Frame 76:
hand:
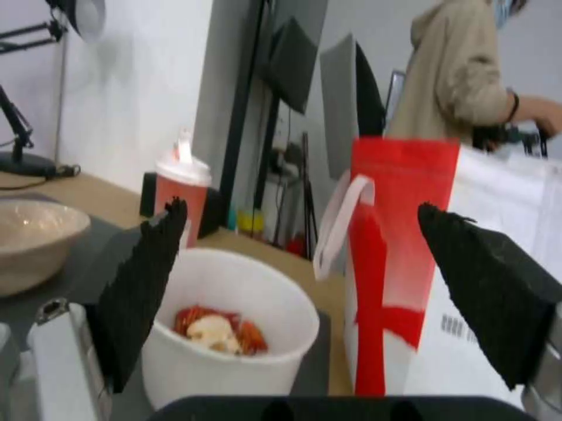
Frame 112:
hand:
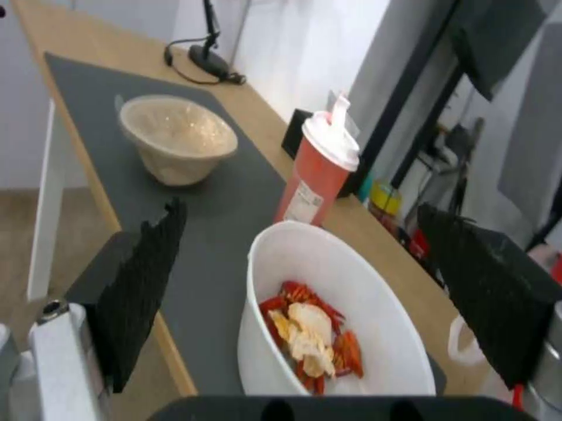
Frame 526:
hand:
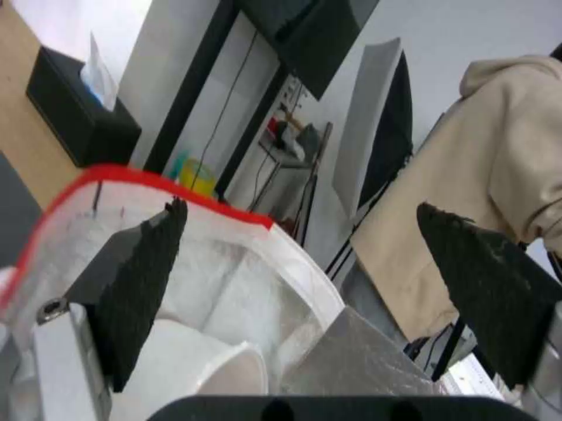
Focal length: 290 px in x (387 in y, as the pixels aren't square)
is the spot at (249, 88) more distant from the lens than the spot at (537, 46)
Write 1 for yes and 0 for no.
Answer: 0
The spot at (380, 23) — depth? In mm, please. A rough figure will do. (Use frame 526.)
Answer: About 2532 millimeters
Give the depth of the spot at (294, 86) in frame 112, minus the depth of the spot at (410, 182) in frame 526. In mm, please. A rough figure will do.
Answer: 132 millimeters
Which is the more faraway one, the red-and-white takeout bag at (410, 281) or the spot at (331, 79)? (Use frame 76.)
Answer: The spot at (331, 79)
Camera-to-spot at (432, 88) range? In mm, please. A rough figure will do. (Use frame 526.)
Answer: About 2436 millimeters
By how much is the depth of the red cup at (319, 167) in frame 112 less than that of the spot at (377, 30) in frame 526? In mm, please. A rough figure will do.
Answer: 2161 millimeters
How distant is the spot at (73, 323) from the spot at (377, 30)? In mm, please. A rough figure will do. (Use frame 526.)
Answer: About 2910 millimeters
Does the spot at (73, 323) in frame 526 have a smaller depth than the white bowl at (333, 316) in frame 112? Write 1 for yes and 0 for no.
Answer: 1
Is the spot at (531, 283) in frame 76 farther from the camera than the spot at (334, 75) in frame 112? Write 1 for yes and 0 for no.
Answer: 0
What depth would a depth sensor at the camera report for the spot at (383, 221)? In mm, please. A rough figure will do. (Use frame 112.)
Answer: About 1060 millimeters
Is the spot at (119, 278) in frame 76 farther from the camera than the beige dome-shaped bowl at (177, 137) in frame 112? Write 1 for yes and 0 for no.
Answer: 0
